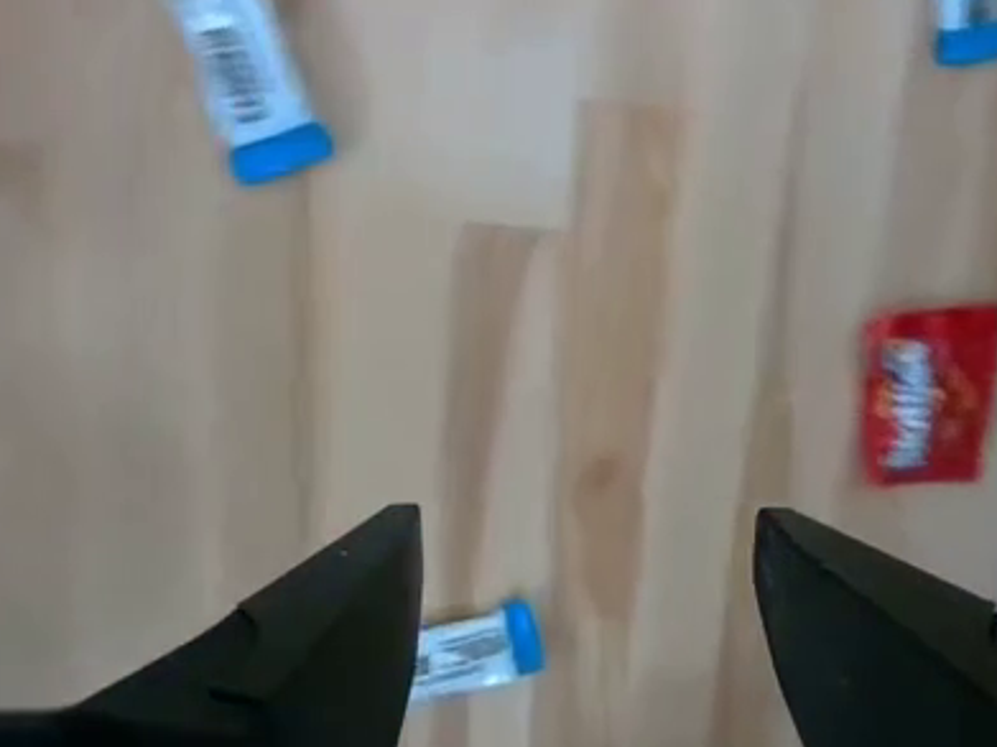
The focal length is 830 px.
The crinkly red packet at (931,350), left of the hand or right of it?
right
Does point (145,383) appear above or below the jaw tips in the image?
above
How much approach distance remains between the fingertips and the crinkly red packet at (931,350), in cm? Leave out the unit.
24.6
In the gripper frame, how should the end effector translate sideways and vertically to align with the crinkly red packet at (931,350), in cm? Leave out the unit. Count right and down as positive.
(16.8, 4.6)
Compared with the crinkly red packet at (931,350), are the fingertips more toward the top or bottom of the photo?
bottom
